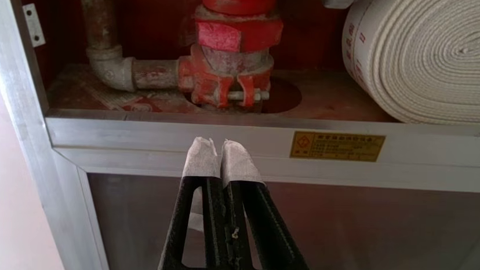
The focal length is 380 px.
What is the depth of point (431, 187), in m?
0.421
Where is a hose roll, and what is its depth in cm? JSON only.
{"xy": [448, 35], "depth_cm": 35.9}
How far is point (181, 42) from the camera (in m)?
0.496
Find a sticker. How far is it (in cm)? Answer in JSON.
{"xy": [317, 145], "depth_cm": 40.0}
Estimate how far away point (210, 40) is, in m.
0.396
